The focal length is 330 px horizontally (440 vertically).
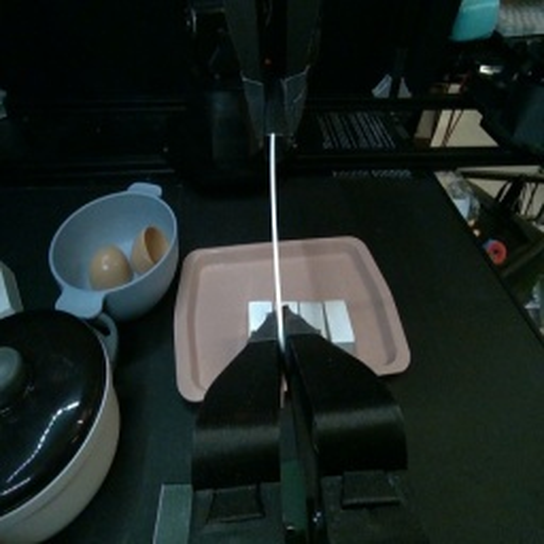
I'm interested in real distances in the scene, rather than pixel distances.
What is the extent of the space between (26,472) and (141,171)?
36.1cm

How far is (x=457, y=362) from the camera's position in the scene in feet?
1.079

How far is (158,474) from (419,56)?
2.402ft

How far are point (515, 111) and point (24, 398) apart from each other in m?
0.722

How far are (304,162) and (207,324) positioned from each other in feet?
0.884

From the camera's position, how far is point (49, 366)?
0.218m

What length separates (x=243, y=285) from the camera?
0.367 m

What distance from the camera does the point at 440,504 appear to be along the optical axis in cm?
25.3

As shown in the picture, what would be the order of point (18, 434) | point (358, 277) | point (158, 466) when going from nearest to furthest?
point (18, 434) < point (158, 466) < point (358, 277)

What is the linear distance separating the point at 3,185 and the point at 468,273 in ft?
2.070

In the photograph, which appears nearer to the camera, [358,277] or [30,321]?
[30,321]

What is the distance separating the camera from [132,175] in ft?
1.580

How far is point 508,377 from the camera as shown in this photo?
1.054ft

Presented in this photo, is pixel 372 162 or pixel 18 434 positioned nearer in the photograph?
pixel 18 434

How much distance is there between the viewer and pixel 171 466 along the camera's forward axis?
259 millimetres

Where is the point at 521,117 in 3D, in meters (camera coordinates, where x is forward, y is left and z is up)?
(0.553, -0.417, 0.197)

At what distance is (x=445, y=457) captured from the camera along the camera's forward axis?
0.899 ft

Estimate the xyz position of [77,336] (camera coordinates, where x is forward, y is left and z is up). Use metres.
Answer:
(0.236, 0.140, -0.033)

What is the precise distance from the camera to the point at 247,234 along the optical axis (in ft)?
1.387

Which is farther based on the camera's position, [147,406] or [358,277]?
[358,277]

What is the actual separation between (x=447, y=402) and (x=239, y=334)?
0.200 metres

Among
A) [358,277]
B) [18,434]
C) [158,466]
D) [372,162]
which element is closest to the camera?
[18,434]

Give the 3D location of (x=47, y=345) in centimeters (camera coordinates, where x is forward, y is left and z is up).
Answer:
(22.8, 15.6, -3.7)
